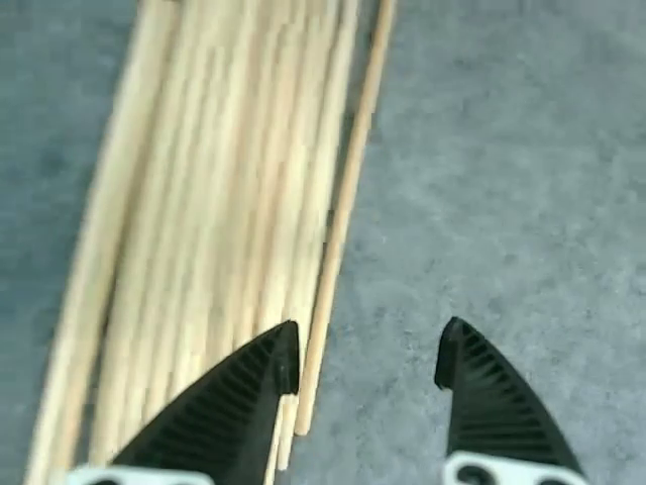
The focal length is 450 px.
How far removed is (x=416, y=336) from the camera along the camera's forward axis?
182 millimetres

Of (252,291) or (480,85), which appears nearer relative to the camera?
(252,291)

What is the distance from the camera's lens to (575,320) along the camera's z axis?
0.208 metres

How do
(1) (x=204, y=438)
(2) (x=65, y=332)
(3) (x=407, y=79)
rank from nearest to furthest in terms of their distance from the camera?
(1) (x=204, y=438)
(2) (x=65, y=332)
(3) (x=407, y=79)

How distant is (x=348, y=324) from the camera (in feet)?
0.570

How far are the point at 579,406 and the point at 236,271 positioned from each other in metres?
0.164

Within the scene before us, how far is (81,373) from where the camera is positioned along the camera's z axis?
141mm

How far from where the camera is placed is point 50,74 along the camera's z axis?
151mm

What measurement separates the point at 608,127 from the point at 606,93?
0.70 inches

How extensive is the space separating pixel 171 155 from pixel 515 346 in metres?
0.159

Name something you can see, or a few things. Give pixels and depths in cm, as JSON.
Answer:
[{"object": "outermost stick", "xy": [352, 182], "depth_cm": 18.0}, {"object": "wooden chopsticks", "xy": [233, 193], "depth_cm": 16.4}]

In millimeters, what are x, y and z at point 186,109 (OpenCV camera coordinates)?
(-52, -47, 162)

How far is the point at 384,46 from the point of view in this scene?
19.1 cm

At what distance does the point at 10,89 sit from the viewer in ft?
0.481

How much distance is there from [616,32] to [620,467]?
0.700ft

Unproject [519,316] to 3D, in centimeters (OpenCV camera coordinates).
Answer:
(8.0, 3.2, 19.9)

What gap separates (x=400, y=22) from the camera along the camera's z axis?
19.5 cm

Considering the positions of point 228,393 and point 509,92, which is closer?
point 228,393
